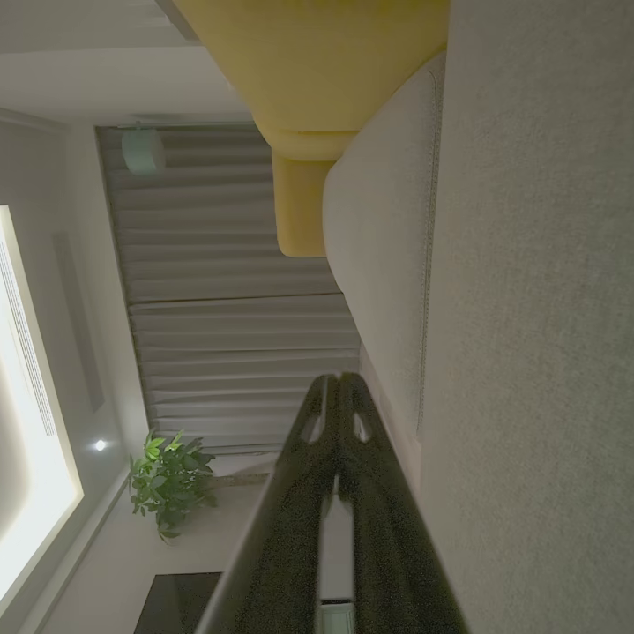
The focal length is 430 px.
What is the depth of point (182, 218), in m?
3.62
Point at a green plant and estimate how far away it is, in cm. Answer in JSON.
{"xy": [169, 481], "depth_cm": 342.9}
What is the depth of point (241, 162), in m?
3.51
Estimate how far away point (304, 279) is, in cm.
385.8
